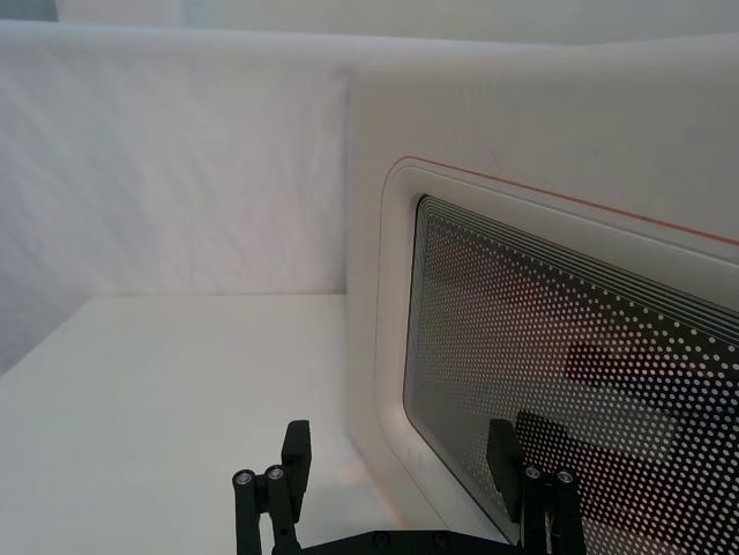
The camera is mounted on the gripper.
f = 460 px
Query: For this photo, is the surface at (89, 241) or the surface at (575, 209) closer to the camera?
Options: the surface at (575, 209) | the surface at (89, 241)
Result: the surface at (575, 209)
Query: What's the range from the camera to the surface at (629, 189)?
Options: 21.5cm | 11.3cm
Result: 11.3cm
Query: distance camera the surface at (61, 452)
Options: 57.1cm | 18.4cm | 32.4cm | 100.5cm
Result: 32.4cm
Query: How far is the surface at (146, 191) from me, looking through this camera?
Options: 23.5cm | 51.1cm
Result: 51.1cm
